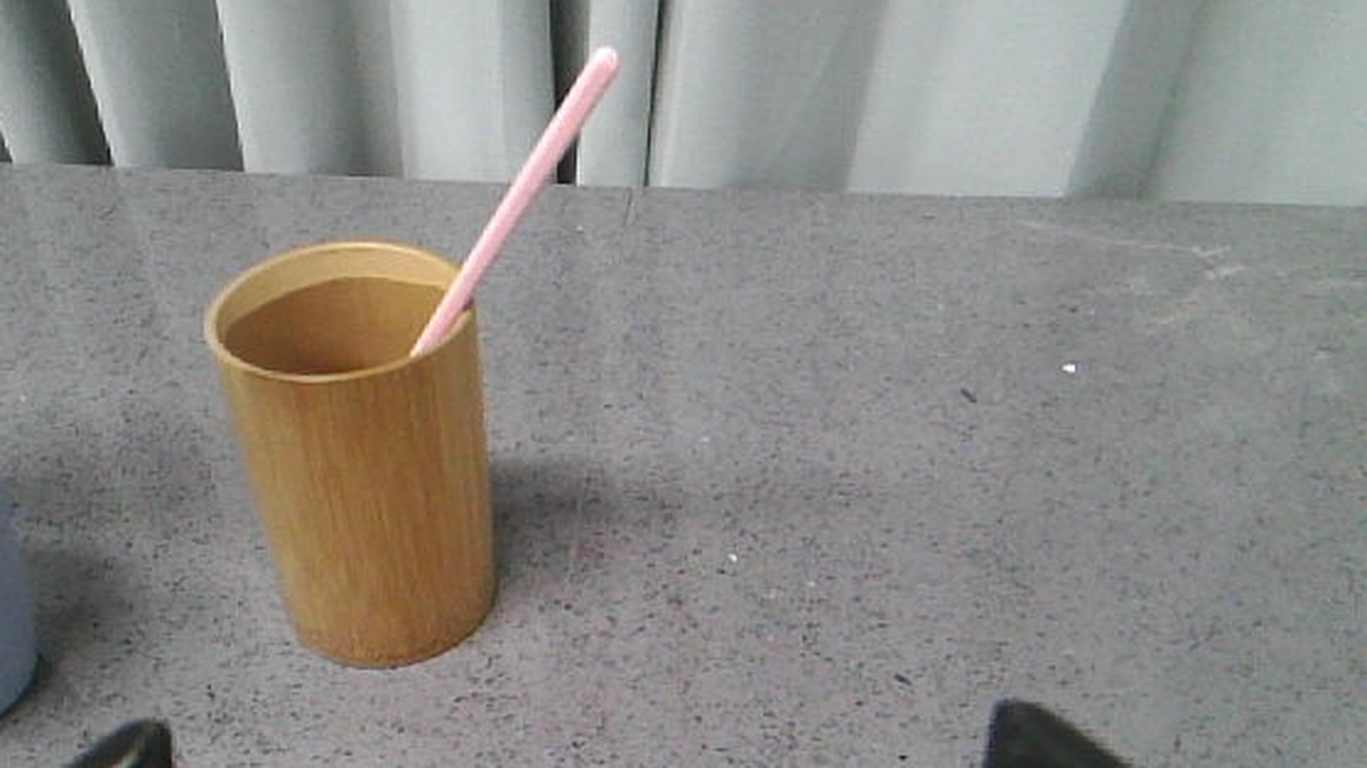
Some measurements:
The bamboo cup: how wide? No need to be exact.
Answer:
It's about 8 cm across.
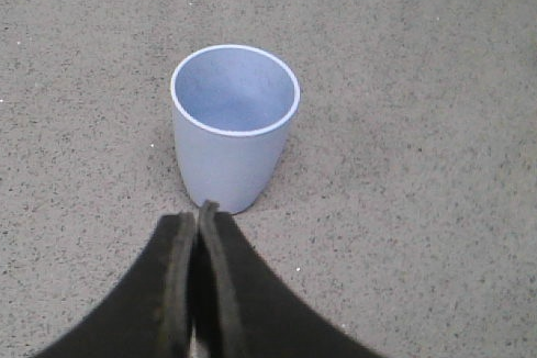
The blue cup: how wide? No need to be exact.
Answer:
It's about 7 cm across.
